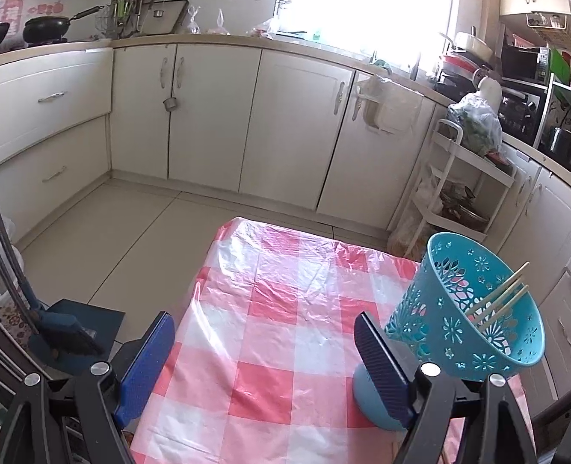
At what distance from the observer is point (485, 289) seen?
0.195 m

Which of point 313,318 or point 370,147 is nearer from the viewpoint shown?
point 313,318

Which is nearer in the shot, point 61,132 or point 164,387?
point 164,387

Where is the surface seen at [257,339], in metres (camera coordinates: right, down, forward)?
(-0.027, 0.107, 0.247)

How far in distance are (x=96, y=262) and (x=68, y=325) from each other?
0.504m

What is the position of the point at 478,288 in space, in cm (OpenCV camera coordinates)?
(18.9, 5.1, 20.0)

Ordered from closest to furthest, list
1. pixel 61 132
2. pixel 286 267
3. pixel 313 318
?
pixel 313 318
pixel 286 267
pixel 61 132

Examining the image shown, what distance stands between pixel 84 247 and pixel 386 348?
3.549 ft

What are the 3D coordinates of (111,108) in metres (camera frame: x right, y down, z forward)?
(-0.831, -0.621, 0.979)

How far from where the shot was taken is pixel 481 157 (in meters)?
0.727

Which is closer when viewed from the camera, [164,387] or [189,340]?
[164,387]

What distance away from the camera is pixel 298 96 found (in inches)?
37.18

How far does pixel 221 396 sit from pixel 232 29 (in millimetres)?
1493

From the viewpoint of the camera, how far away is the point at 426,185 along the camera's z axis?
948mm

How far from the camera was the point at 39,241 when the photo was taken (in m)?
0.737

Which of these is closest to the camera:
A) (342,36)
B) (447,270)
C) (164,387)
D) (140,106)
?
(164,387)

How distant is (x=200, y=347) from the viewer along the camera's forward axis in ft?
0.717

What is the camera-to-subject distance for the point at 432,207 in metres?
0.888

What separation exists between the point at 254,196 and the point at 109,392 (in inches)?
46.73

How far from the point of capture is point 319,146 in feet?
3.442

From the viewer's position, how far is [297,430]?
0.178 m

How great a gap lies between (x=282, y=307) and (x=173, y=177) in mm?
1116

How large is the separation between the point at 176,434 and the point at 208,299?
149 mm
